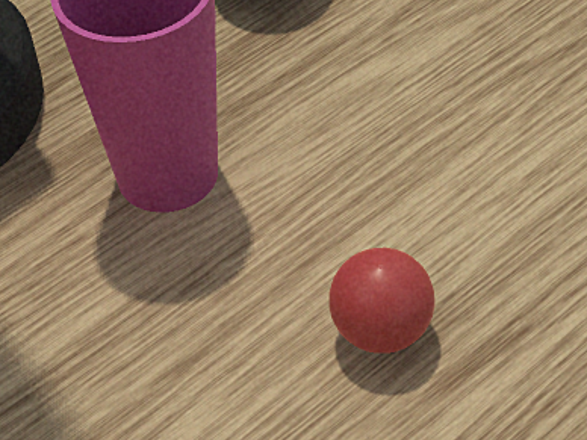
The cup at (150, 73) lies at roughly 23 in from the camera.
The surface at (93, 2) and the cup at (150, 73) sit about 2 in from each other.
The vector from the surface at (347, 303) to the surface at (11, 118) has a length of 8 in.
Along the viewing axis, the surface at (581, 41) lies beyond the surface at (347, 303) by 6 in.
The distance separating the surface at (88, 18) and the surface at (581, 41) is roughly 10 in.
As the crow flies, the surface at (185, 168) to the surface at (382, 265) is 4 in.
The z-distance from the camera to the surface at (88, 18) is 24 in.
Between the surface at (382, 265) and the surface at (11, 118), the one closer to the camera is the surface at (382, 265).
